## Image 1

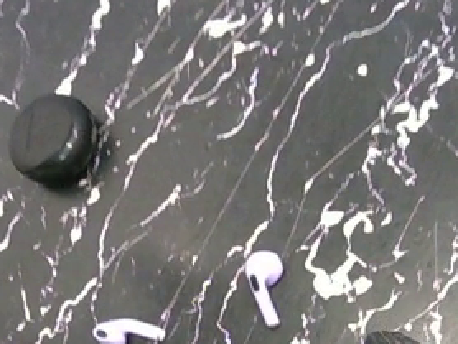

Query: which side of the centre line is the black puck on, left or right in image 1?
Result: left
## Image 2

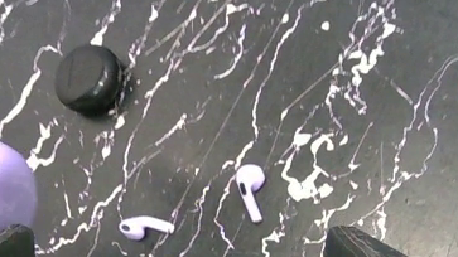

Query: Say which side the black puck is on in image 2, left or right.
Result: left
